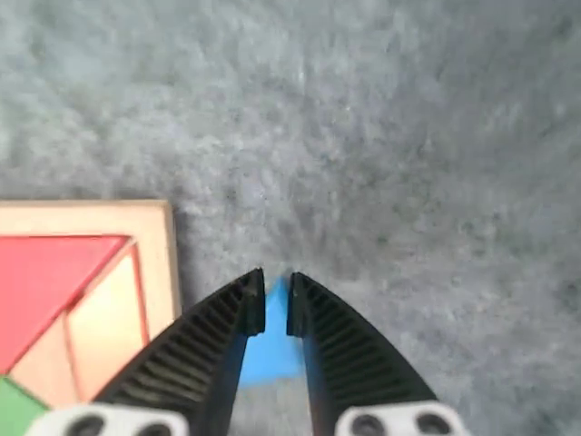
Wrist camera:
viewer distance to the blue triangle at pixel [270, 356]	5.7 inches
the point at [468, 199] range from camera	5.0 inches
distance from the point at [54, 344] to the point at [113, 47]	3.8 inches
